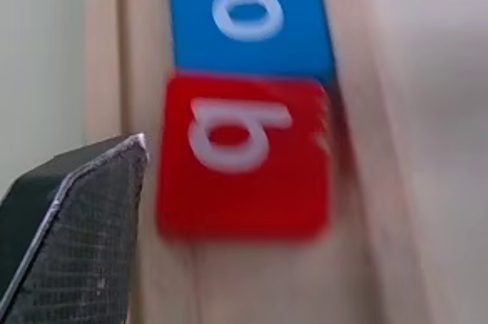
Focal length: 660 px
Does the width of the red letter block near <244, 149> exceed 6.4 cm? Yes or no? no
